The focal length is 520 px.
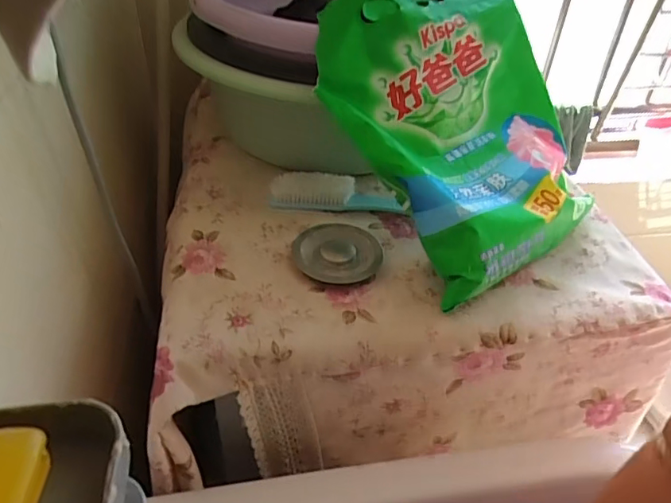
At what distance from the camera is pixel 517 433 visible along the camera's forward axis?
0.515 m

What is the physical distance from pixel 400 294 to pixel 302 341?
3.80 inches

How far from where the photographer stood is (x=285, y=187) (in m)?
0.554

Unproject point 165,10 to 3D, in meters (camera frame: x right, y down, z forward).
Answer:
(-0.213, -0.302, 0.652)

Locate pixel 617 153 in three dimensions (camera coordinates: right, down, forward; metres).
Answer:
(0.641, -0.223, 1.183)

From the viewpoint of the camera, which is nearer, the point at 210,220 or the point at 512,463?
the point at 512,463

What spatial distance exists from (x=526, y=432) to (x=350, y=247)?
0.839ft

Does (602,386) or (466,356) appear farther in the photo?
(602,386)

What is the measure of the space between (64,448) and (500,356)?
351 mm

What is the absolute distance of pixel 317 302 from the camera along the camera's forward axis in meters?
0.441

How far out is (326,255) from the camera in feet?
1.568

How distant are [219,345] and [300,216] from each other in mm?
182

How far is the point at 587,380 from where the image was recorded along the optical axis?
0.483 m

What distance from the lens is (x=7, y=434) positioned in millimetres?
163

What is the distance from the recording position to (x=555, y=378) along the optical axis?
0.476 meters

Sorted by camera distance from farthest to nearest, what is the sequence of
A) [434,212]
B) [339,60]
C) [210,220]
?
[210,220] > [339,60] > [434,212]

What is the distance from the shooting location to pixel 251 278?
451 mm

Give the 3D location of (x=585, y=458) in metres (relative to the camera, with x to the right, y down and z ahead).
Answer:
(0.215, 0.178, 0.447)

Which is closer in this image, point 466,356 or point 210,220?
point 466,356

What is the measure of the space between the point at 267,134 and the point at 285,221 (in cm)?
10.6

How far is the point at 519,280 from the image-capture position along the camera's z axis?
18.92 inches

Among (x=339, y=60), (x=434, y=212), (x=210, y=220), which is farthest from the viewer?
(x=210, y=220)

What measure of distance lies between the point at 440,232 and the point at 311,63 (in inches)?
8.37
